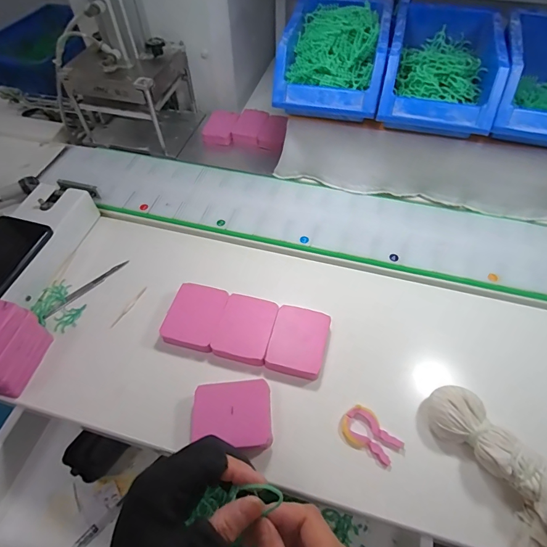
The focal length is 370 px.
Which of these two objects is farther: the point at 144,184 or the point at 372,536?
the point at 144,184

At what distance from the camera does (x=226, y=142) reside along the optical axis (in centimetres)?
60.0

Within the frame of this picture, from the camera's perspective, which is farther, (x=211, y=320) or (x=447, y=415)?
(x=211, y=320)

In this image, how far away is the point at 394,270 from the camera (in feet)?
1.474

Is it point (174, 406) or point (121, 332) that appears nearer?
point (174, 406)

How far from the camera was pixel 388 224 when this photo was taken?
47.9 centimetres

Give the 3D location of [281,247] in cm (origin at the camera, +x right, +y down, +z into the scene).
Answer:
(1.0, -3.3, 47.0)

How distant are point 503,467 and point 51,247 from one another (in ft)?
1.681

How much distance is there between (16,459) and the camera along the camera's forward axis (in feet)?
1.394

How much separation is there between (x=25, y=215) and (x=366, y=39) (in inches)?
18.55

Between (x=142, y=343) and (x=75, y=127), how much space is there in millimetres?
514

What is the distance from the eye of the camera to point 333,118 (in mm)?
453

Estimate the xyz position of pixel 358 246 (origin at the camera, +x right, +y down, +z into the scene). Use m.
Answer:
(0.108, -0.034, 0.463)

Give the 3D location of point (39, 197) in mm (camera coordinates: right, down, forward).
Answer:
(-302, -98, 473)

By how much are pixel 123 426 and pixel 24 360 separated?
121mm

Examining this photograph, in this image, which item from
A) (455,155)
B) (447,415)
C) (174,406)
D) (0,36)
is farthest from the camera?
(0,36)

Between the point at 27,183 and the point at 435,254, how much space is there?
0.559 metres

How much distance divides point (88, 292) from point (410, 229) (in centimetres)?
40.9

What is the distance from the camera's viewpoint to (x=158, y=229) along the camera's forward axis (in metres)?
0.487

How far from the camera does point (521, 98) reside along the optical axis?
0.463 meters

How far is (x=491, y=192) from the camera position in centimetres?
48.4

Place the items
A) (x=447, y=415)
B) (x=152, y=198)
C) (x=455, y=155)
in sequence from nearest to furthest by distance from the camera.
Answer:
1. (x=447, y=415)
2. (x=455, y=155)
3. (x=152, y=198)

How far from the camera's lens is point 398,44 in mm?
413
